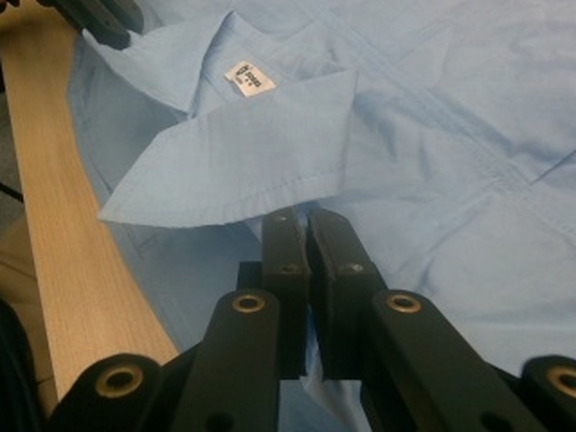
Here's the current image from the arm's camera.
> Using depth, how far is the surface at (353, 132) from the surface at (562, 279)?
Straight line: 3.8 in.
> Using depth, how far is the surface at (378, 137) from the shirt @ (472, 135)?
Straight line: 1.5 in.
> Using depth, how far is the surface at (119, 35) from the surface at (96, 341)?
Straight line: 6.2 in.
